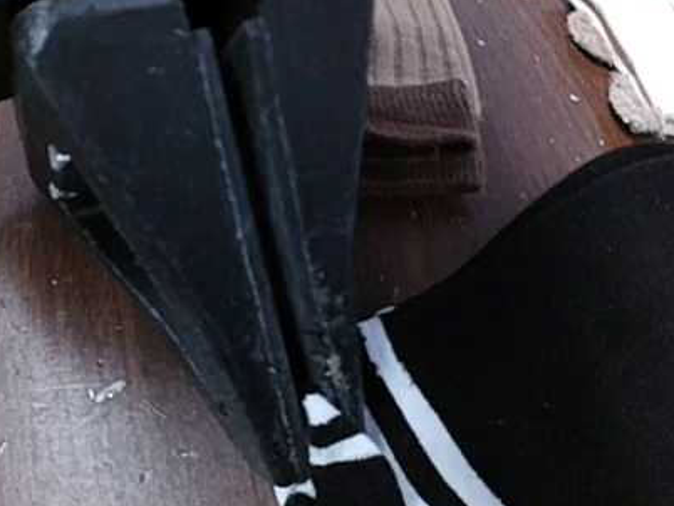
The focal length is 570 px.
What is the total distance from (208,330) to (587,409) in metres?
0.082

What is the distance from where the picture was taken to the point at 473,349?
4.49 inches

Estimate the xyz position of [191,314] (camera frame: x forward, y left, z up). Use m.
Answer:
(0.074, 0.019, -0.008)

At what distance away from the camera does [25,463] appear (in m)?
0.097

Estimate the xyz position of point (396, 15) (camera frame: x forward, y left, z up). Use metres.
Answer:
(0.164, -0.018, 0.073)

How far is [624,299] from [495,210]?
0.039m

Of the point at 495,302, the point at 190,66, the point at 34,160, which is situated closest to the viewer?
the point at 190,66

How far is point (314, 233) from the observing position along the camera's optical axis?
79 mm

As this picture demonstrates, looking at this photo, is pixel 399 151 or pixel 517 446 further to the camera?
pixel 399 151

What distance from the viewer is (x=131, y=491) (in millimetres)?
98

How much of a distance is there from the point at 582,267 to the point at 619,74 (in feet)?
0.263

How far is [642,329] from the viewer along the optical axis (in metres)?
0.120

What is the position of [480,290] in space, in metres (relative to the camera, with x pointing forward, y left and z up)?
(0.121, -0.031, -0.008)

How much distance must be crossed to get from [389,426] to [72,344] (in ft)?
0.222

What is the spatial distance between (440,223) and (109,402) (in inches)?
3.34

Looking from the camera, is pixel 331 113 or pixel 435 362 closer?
pixel 331 113

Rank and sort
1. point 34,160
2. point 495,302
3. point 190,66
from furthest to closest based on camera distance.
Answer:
point 495,302
point 34,160
point 190,66

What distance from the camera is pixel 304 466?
0.281ft

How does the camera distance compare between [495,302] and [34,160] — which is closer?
[34,160]

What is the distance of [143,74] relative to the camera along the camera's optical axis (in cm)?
6.1

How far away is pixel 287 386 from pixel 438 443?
3.8 centimetres

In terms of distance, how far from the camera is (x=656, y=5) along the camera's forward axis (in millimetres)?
184

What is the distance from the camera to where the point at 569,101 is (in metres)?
0.164
